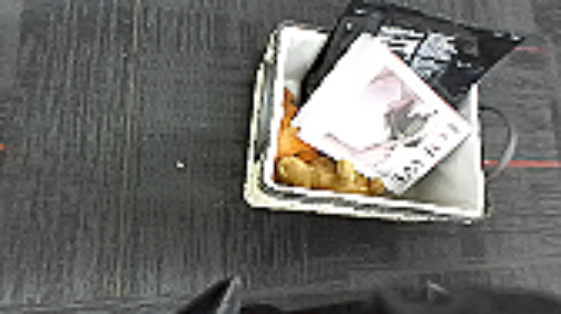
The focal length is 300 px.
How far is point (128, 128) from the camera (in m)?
0.548
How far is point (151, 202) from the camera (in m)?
0.537
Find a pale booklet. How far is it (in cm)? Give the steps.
Location: (379, 125)
Edges: (344, 160), (420, 80)
Size in the image = sqrt((420 - 344)^2 + (160 - 80)^2) = 110 px
Real size ≈ 16.6 cm
Depth = focal length * real size / size in the image = 300 * 16.6 / 110 = 45.3 cm
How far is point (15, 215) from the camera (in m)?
0.484
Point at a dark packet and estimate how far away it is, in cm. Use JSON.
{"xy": [419, 45], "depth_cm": 44.7}
